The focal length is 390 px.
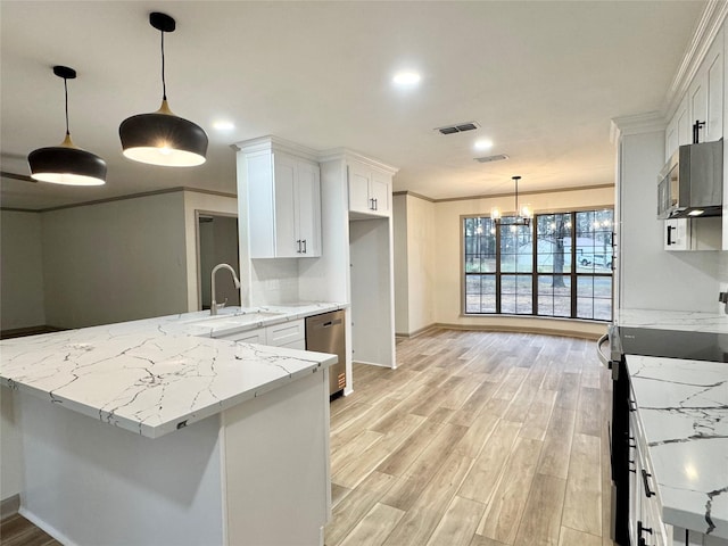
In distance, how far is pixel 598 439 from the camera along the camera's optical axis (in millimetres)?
3023

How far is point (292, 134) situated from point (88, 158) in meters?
1.71

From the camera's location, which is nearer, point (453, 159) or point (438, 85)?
point (438, 85)

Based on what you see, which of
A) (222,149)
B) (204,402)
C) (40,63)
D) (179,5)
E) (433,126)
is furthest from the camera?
(222,149)

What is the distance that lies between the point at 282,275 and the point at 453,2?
311 centimetres

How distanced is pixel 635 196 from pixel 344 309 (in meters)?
2.84

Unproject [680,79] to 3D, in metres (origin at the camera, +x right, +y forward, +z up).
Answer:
(1.97, 2.42, 1.20)

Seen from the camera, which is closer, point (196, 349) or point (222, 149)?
point (196, 349)

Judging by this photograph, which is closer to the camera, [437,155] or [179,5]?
[179,5]

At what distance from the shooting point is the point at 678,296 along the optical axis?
3.13m

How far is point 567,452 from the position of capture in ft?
9.35

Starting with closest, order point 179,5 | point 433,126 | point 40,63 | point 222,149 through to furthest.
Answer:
point 179,5, point 40,63, point 433,126, point 222,149

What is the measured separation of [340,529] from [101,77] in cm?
295

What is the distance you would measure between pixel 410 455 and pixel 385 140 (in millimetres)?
2755

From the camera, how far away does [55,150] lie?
2.17m

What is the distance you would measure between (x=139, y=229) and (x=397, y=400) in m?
5.43

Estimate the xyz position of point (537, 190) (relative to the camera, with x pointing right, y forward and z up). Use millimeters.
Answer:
(2966, 6676, 1410)

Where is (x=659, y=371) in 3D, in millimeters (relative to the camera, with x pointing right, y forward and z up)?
(1236, 1635, -412)

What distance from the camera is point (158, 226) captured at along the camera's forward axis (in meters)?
6.44

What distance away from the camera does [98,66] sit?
2.23 meters

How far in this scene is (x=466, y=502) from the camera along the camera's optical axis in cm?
229

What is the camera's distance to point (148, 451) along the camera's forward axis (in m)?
1.57

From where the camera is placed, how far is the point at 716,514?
0.73 m
